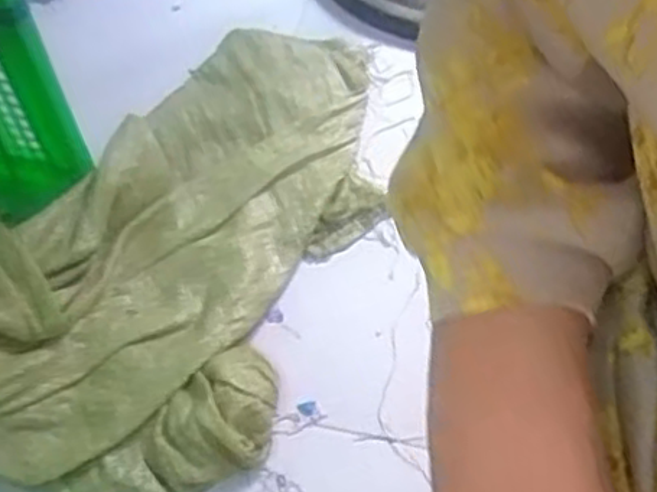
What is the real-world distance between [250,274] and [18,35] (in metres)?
0.33

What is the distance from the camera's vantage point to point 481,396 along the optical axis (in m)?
0.28

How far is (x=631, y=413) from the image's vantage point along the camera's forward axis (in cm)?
34.0

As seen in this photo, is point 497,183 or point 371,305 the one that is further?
point 371,305

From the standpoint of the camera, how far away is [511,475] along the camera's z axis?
262mm

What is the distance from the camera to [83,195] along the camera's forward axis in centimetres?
96.5

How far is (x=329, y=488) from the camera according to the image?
0.85m

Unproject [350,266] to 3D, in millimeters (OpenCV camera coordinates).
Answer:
(23, 22, 981)

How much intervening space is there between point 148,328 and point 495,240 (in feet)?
2.17

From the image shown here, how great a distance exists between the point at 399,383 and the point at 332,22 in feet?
1.69

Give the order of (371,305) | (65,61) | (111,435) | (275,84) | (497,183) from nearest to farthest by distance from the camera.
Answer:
(497,183)
(111,435)
(371,305)
(275,84)
(65,61)

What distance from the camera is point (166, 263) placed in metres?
0.96

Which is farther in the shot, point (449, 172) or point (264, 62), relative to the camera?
point (264, 62)

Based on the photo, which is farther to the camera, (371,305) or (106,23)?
(106,23)

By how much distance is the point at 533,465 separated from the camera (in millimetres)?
261

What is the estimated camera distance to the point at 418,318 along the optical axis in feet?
3.12

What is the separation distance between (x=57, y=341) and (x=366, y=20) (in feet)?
1.90

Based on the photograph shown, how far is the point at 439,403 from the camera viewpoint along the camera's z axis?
294 mm

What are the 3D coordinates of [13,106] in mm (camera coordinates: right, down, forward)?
(-328, -146, 926)

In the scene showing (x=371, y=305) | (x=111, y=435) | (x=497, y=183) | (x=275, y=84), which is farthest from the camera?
(x=275, y=84)

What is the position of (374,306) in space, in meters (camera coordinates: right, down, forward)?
(0.048, 0.064, 0.953)

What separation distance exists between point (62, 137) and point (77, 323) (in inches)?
9.14

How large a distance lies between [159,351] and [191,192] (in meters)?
0.21
